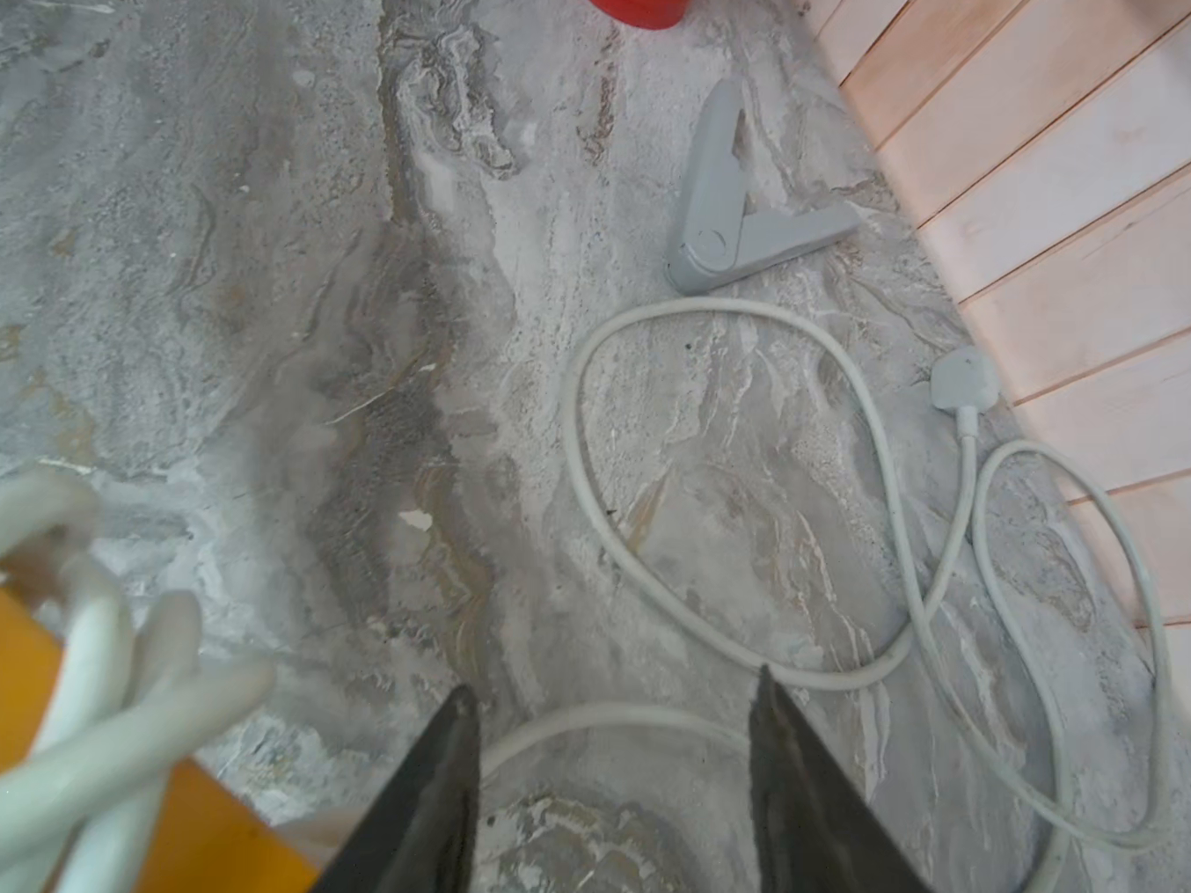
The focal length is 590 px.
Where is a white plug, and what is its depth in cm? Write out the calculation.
Pixel: (961, 377)
Opposite edges: (941, 358), (984, 409)
Span in pixels = sqrt((984 - 941)^2 + (409 - 358)^2) = 67 px
Physical span ≈ 3.7 cm
Depth = focal length * physical span / span in pixels = 590 * 3.7 / 67 = 32.6 cm
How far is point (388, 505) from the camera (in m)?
0.235
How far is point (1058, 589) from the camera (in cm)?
34.0
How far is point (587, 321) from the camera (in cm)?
30.0
